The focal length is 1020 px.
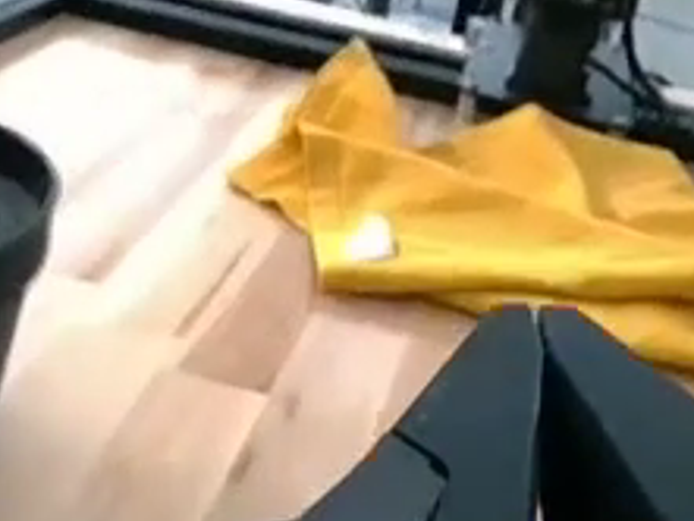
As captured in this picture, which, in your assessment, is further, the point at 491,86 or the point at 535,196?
the point at 491,86

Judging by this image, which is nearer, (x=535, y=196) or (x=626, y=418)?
(x=626, y=418)

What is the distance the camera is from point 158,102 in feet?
2.146

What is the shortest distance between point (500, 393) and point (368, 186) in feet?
1.565

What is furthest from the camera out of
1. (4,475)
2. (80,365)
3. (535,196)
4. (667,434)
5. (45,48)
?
(45,48)

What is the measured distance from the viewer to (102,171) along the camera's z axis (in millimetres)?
559

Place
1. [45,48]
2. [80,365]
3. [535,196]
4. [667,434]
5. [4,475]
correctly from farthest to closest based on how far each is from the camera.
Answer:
[45,48] → [535,196] → [80,365] → [4,475] → [667,434]

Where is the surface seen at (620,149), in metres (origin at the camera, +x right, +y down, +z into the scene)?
(0.186, -0.076, 0.671)

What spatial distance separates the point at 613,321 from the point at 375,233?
123 mm

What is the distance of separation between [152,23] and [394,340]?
413 mm

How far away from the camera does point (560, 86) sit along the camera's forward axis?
722 millimetres

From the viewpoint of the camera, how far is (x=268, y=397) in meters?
0.411

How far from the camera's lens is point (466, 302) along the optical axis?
1.592 feet

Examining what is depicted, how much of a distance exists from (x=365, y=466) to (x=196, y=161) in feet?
1.739

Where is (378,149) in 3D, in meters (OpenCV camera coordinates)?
(0.019, -0.063, 0.567)

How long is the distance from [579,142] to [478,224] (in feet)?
0.511

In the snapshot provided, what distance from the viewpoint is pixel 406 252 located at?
499 millimetres

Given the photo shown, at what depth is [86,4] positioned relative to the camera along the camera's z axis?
0.775 meters

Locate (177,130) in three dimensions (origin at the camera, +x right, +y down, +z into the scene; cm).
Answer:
(-10.0, -7.9, 61.9)

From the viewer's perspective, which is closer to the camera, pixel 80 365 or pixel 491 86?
pixel 80 365

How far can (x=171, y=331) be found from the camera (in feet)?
1.446

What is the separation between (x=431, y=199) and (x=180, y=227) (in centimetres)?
13.2

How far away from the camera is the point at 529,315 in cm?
10.4
